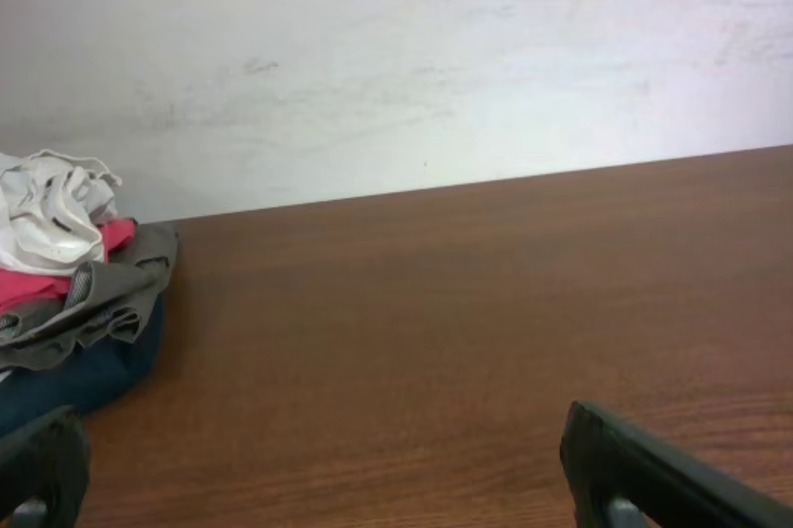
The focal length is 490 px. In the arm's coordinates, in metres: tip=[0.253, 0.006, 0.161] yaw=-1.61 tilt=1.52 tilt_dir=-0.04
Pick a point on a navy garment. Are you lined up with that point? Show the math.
Navy garment: at (100, 371)
Spot straight below the gripper: below the picture
Error right in the picture ≈ -0.164 m
Error up in the picture ≈ 0.180 m
Picture right, in the arm's axes = (cos(yaw), sin(yaw)) = (cos(-1.61), sin(-1.61)) = (-0.039, -0.999)
Picture up, in the arm's axes = (-sin(yaw), cos(yaw)) = (0.999, -0.039)
Move = error right × picture right + error up × picture up = -0.164 × (-0.039, -0.999) + 0.180 × (0.999, -0.039) = (0.186, 0.157) m
Goal = tip + move = (0.253, 0.006) + (0.186, 0.157) = (0.439, 0.163) m
Distance to move = √(0.186² + 0.157²) = 0.243 m
Lined up (within 0.02 m)? 0.243 ≥ 0.02, so no
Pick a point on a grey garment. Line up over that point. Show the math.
Grey garment: at (130, 280)
Spot straight below the gripper: below the picture
Error right in the picture ≈ -0.152 m
Error up in the picture ≈ 0.236 m
Picture right, in the arm's axes = (cos(yaw), sin(yaw)) = (cos(-1.61), sin(-1.61)) = (-0.039, -0.999)
Picture up, in the arm's axes = (-sin(yaw), cos(yaw)) = (0.999, -0.039)
Move = error right × picture right + error up × picture up = -0.152 × (-0.039, -0.999) + 0.236 × (0.999, -0.039) = (0.242, 0.143) m
Goal = tip + move = (0.253, 0.006) + (0.242, 0.143) = (0.495, 0.149) m
Distance to move = √(0.242² + 0.143²) = 0.281 m
Lined up before the move (within 0.02 m)? 0.281 ≥ 0.02, so no
